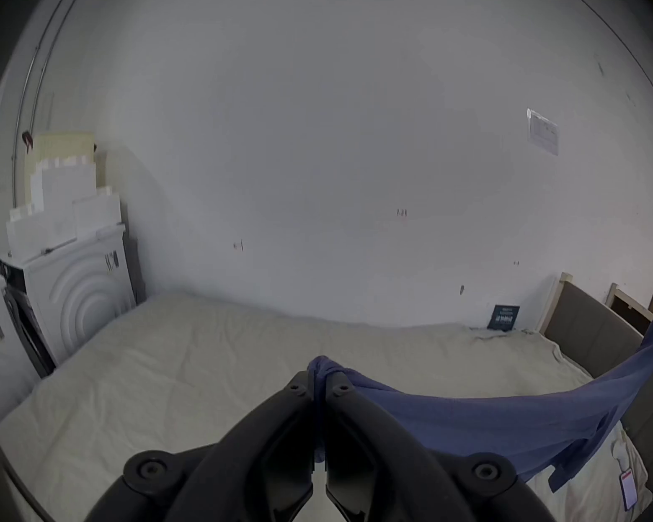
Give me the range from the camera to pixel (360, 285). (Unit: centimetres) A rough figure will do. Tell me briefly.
Roughly 97 cm.
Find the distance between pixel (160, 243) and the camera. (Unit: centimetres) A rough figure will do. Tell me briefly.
Around 99 cm.
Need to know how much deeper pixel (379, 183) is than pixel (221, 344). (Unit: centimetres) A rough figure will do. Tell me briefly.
Around 11 cm, I think.
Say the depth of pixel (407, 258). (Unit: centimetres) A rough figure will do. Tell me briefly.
Roughly 92 cm.
